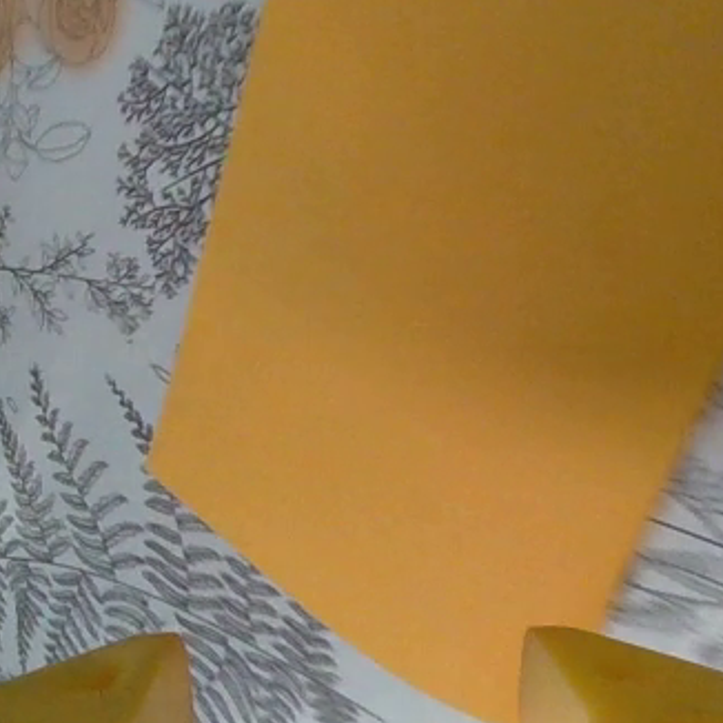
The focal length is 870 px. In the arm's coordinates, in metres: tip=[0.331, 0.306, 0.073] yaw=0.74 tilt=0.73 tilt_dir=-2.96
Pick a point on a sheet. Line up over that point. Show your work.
Sheet: at (540, 231)
Where the gripper would land: (566, 542)
Error right in the image: about -0.004 m
Error up in the image: about 0.049 m
Image right, in the arm's axes = (cos(yaw), sin(yaw)) = (cos(0.74), sin(0.74)) = (0.738, 0.674)
Image up, in the arm's axes = (-sin(yaw), cos(yaw)) = (-0.674, 0.738)
Move = error right * image right + error up * image up = -0.004 * (0.738, 0.674) + 0.049 * (-0.674, 0.738) = (-0.036, 0.033) m
New position = tip + move = (0.331, 0.306) + (-0.036, 0.033) = (0.295, 0.339) m
Length of the move = sqrt((-0.036)^2 + 0.033^2) = 0.049 m
Lined up before the move (within 0.02 m)? 0.049 >= 0.02, so no
